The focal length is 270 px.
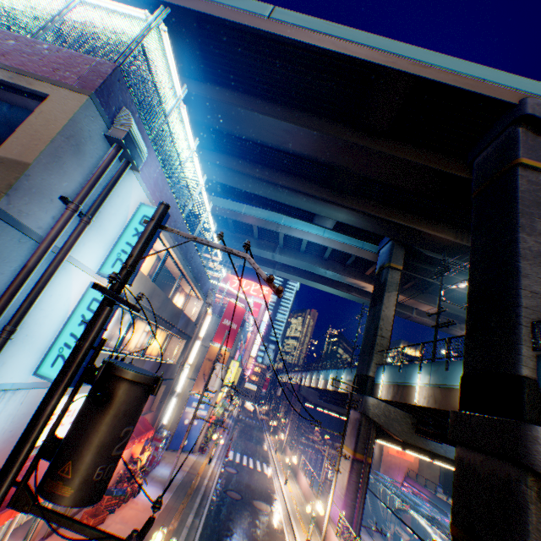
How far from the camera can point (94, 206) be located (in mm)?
6297

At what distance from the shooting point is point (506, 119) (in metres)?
15.7

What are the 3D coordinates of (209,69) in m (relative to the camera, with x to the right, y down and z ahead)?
(-4.39, -14.37, 19.36)

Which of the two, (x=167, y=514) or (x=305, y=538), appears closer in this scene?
(x=167, y=514)

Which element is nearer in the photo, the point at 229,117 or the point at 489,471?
the point at 489,471

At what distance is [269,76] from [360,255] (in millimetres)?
21511

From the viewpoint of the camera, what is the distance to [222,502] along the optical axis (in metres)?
17.7

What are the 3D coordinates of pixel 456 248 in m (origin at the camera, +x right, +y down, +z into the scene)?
(17.52, -2.03, 25.42)

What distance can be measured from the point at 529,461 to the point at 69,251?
14.6 m

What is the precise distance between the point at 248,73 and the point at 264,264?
86.7 feet

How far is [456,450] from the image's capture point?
38.0ft

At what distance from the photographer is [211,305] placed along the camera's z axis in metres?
20.9

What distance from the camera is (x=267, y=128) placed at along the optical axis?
2030 centimetres

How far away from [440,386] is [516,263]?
294 inches

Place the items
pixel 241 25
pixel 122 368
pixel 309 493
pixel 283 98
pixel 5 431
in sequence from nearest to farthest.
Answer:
pixel 122 368
pixel 5 431
pixel 241 25
pixel 283 98
pixel 309 493

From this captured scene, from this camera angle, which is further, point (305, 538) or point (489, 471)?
point (305, 538)

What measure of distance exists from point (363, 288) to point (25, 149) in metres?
36.8

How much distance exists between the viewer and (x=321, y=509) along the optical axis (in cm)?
1588

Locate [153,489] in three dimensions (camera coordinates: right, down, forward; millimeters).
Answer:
(-6834, 12804, 15789)

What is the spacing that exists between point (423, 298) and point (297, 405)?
3035 centimetres

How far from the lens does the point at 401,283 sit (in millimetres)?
35562

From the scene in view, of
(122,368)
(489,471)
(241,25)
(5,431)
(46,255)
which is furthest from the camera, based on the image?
(241,25)

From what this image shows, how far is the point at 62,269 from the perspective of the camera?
252 inches
